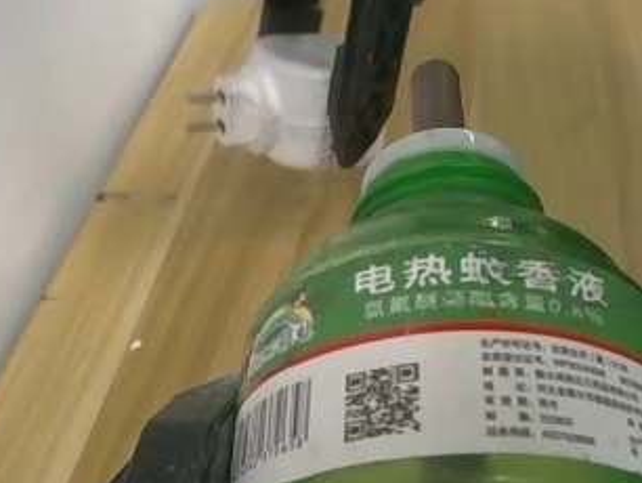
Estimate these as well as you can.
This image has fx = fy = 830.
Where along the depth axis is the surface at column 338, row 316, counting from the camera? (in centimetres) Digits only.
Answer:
7.0
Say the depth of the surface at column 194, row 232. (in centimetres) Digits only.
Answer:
38.7
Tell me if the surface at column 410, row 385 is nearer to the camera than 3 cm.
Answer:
no
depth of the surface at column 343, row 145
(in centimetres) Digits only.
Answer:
33.1
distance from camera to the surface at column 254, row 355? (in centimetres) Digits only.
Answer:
7.8
